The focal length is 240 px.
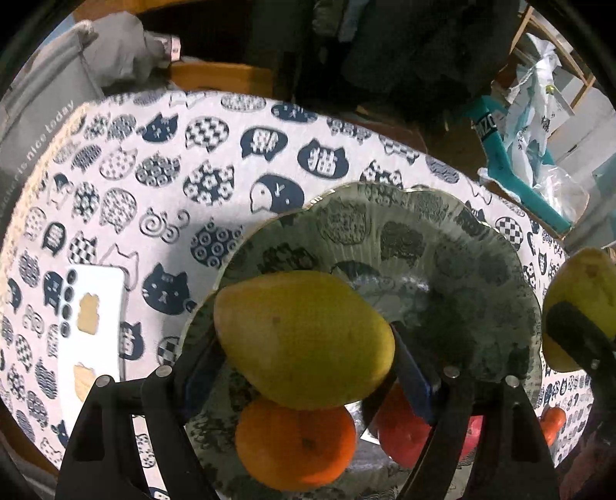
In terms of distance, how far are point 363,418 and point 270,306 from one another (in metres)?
0.113

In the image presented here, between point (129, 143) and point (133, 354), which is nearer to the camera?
point (133, 354)

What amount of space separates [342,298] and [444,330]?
0.127m

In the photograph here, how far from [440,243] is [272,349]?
15.9cm

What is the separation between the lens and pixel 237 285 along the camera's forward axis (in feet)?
0.314

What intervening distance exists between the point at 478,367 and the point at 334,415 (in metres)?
0.140

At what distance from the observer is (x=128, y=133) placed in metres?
0.156

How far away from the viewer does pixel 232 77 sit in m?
0.452

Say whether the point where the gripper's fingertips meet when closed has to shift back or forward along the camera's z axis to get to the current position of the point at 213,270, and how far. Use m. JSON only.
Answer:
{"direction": "forward", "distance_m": 0.024}

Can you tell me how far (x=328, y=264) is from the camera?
0.166m

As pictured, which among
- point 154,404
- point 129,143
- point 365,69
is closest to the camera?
point 154,404

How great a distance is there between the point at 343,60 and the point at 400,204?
307 millimetres

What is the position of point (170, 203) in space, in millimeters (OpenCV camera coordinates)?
(-104, -43, 156)

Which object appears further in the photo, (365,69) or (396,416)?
(365,69)

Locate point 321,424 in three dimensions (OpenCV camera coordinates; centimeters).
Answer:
(0.7, 7.6, 8.9)

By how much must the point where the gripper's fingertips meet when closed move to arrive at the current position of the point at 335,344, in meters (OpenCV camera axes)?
(0.011, -0.005, -0.052)

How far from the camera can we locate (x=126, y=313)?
0.438ft

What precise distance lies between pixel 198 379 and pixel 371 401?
0.111 metres

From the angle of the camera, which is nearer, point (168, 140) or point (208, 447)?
point (208, 447)

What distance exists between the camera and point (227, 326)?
0.084 metres

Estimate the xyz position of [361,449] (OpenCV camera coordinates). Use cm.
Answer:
(4.0, 13.8, 12.8)

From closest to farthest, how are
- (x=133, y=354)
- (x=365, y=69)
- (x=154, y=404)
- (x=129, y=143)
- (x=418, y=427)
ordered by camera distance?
(x=154, y=404) < (x=418, y=427) < (x=133, y=354) < (x=129, y=143) < (x=365, y=69)

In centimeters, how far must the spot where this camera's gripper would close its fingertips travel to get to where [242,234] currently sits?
7.5

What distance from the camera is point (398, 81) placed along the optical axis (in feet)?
0.974

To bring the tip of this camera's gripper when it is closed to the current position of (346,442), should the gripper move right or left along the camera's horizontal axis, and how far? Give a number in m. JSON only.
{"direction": "right", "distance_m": 0.020}

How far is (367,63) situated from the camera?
0.261 meters

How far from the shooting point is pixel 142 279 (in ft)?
0.469
